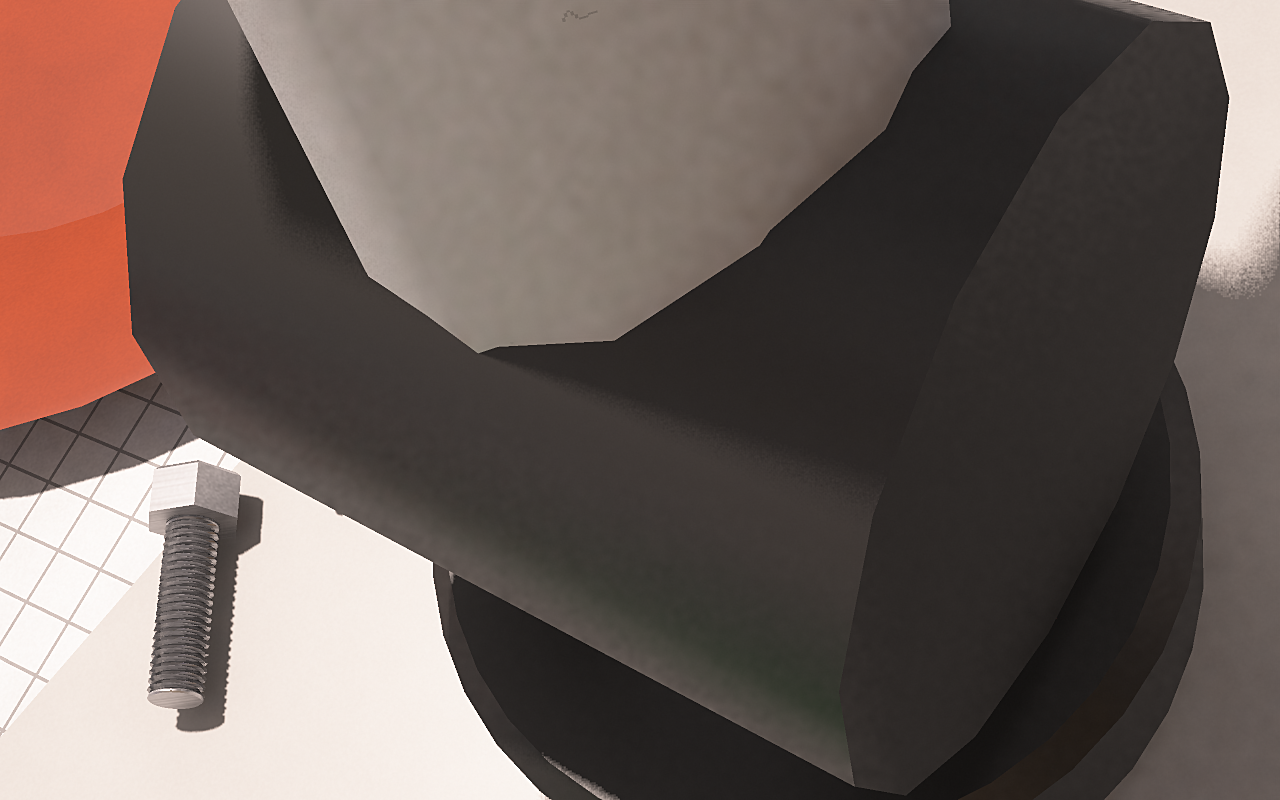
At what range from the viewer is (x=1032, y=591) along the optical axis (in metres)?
0.211

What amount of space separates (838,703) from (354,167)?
0.220 ft

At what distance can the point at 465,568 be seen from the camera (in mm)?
201

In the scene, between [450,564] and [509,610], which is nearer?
[450,564]

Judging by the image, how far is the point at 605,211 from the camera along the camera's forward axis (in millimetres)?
154

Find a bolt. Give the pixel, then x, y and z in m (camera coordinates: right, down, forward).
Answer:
(187,573), at (-0.081, 0.031, 0.316)

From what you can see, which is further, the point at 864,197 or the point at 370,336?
the point at 370,336

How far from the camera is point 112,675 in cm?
32.4

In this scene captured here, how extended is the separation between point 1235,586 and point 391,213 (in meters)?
0.165

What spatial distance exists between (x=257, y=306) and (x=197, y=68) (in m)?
0.027

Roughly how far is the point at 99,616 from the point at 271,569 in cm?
3.6

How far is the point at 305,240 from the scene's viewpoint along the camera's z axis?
0.611 ft

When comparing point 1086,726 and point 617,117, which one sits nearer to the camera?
point 617,117

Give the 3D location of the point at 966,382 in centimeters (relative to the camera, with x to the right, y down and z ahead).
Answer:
(3.0, -0.2, 16.2)

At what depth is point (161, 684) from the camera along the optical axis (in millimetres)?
306

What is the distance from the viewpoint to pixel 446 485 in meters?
0.186

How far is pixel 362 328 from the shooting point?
0.185 metres

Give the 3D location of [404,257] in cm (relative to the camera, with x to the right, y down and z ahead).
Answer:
(-2.3, -1.4, 17.0)
